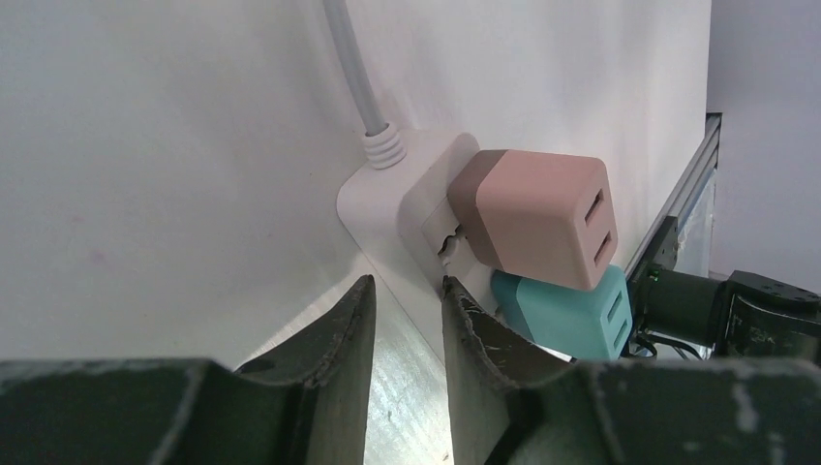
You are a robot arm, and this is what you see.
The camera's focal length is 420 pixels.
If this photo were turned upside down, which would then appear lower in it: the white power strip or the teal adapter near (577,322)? The white power strip
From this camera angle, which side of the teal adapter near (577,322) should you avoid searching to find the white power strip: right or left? Right
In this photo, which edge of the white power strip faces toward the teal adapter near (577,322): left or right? Right
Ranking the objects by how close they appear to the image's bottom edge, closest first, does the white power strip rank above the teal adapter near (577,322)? No
